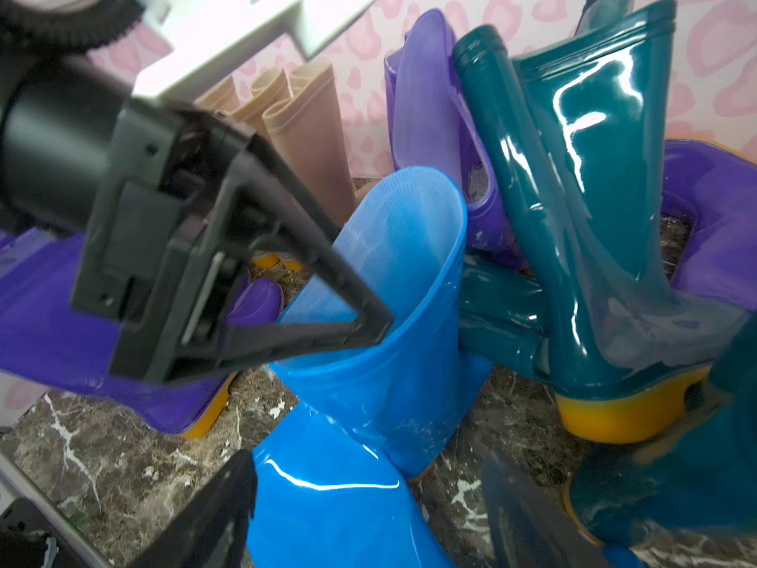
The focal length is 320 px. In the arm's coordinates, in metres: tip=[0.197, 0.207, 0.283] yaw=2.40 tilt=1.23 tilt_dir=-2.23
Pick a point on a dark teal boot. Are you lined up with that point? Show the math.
Dark teal boot: at (568, 107)
Going straight down, the gripper lands at: (431, 551)
Offset right in the picture ≈ 0.155 m
Offset up in the picture ≈ 0.236 m
Picture right, in the arm's axes = (cos(yaw), sin(yaw)) = (cos(2.40), sin(2.40)) = (-0.737, 0.675)
Picture up, in the arm's axes = (-sin(yaw), cos(yaw)) = (-0.675, -0.737)
Move = offset right × picture right + offset up × picture up = 0.155 × (-0.737, 0.675) + 0.236 × (-0.675, -0.737) = (-0.274, -0.069) m
New position = tip + move = (0.197, 0.207) + (-0.274, -0.069) = (-0.077, 0.138) m
Length of the move = √((-0.274)² + (-0.069)²) = 0.283 m
Lined up (within 0.02 m)? 0.283 ≥ 0.02, so no
